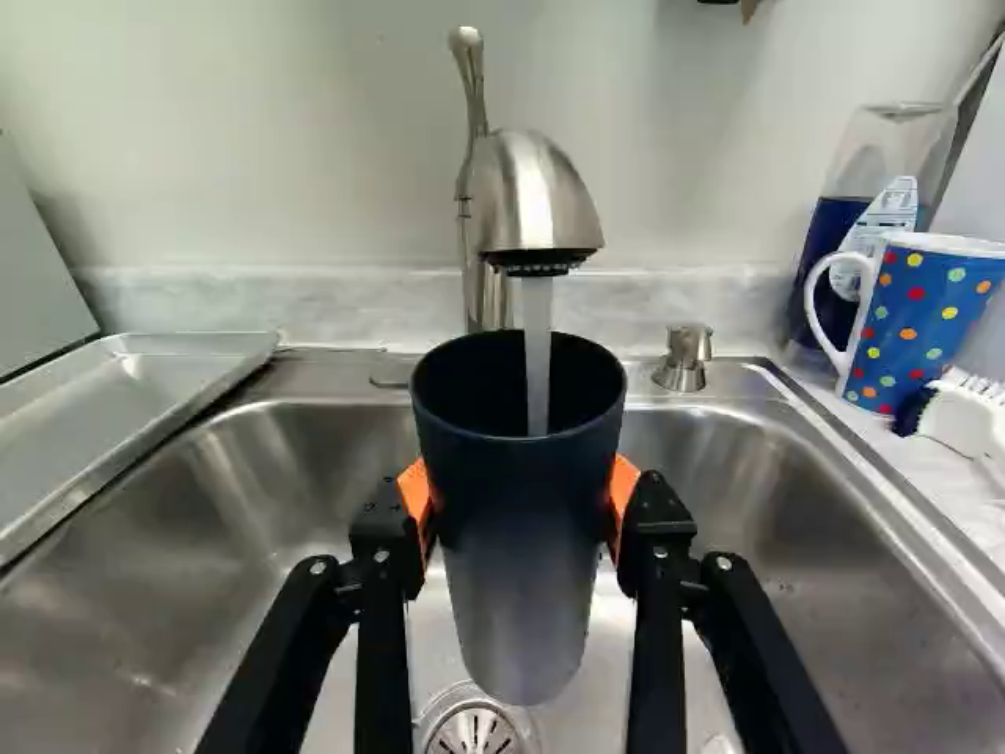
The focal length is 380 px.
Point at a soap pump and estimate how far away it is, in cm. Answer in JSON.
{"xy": [687, 360], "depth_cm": 36.9}
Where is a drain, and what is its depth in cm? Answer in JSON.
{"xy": [473, 728], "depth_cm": 32.0}
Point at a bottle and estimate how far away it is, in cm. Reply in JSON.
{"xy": [866, 212], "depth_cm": 31.6}
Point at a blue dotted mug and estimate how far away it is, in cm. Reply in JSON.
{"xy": [919, 324], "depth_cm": 28.6}
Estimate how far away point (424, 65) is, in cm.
35.1
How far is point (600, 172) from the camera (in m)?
0.39
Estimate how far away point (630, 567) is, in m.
0.13
